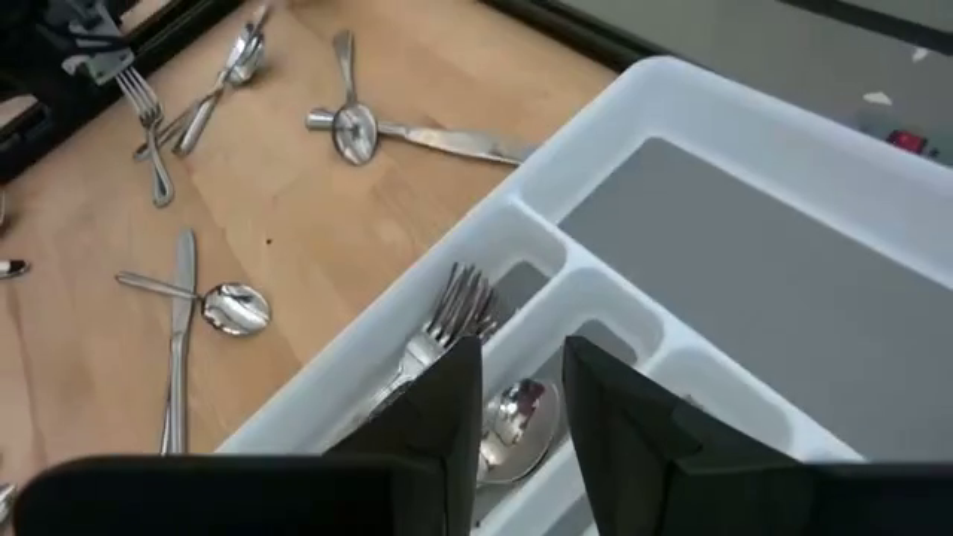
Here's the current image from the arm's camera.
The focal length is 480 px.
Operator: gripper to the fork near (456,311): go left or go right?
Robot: Left.
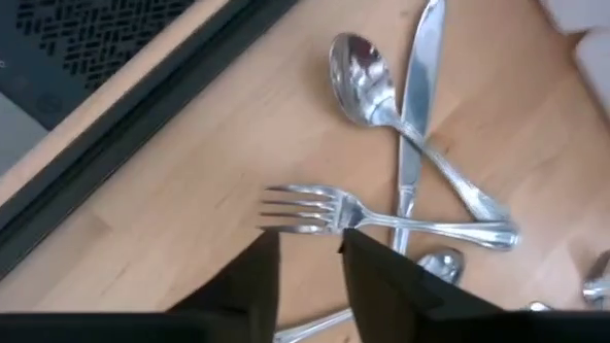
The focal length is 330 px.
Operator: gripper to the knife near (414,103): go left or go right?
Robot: Right.
